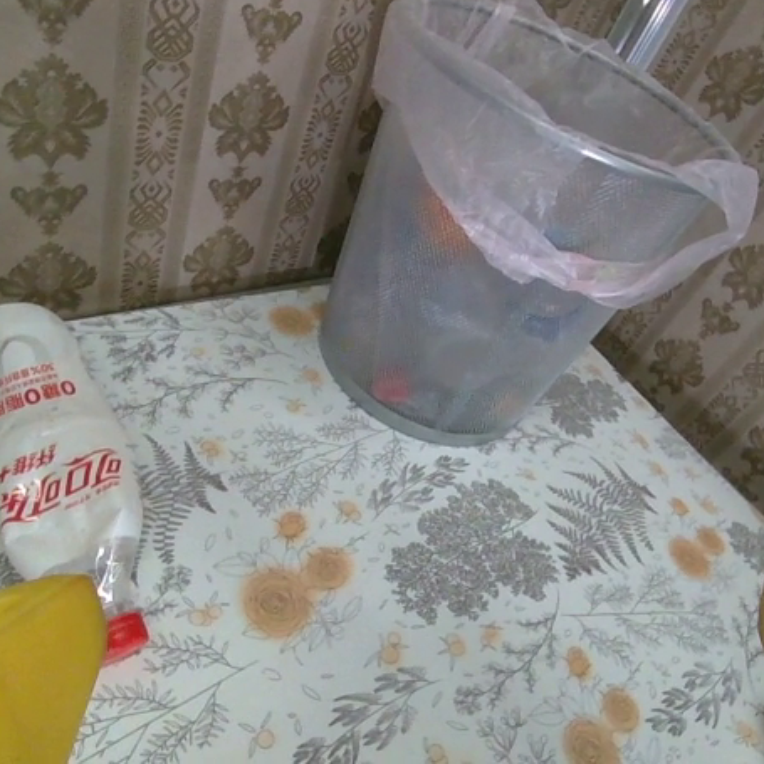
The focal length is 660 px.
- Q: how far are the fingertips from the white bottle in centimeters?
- Around 34.6 cm, I'd say.
